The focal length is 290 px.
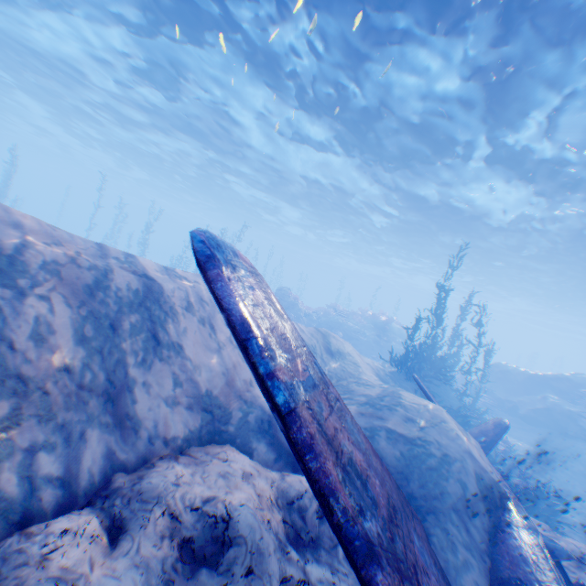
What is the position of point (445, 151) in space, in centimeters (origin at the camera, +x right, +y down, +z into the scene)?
(763, -708, 1466)

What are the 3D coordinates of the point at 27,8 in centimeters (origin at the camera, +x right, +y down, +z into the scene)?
(-1359, -1452, 1497)

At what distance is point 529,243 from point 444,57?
17562mm

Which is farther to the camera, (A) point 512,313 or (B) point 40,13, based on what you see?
(A) point 512,313

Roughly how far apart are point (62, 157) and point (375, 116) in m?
63.6

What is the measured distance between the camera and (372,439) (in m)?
5.60

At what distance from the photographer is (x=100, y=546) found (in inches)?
101

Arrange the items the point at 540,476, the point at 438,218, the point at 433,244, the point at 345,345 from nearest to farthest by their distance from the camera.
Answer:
the point at 345,345
the point at 540,476
the point at 438,218
the point at 433,244

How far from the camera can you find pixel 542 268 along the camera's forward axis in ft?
84.5

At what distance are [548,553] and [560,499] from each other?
325 inches

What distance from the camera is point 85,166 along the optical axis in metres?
54.3

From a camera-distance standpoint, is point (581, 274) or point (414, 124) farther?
point (581, 274)

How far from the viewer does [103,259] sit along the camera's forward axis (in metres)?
4.70

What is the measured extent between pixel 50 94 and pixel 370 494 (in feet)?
120

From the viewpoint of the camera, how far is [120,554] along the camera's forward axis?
2535 mm

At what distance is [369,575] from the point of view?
2373 millimetres

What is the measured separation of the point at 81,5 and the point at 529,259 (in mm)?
33331

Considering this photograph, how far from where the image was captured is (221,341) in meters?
5.75

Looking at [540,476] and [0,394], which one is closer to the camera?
[0,394]

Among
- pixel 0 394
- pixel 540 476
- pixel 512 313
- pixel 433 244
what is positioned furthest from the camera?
pixel 512 313

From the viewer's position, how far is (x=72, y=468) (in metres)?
3.16

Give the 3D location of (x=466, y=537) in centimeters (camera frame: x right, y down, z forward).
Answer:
(276, 388, 466)

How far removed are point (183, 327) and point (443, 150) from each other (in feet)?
50.6
